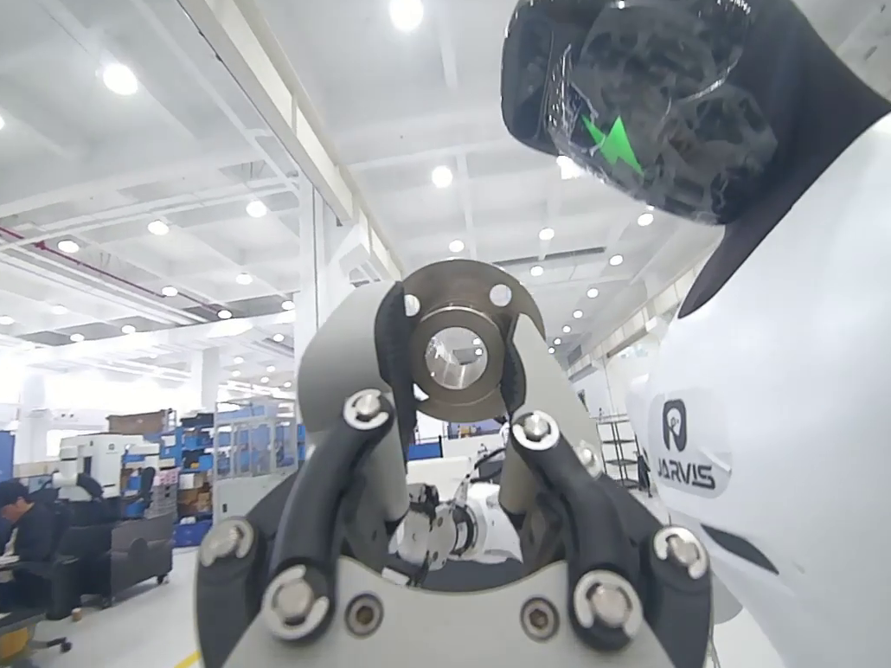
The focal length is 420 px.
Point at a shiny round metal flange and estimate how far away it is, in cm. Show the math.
Position in the image: (451, 292)
Opposite edges: (470, 260), (481, 419)
Apparent size = sqrt((481 - 470)**2 + (419 - 260)**2) = 159 px
Physical size ~ 5.1 cm
Distance = focal length * physical size / apparent size = 420 * 5.1 / 159 = 13.5 cm
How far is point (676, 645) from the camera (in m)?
0.060
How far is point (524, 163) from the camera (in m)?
4.742
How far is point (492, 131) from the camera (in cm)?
430.1
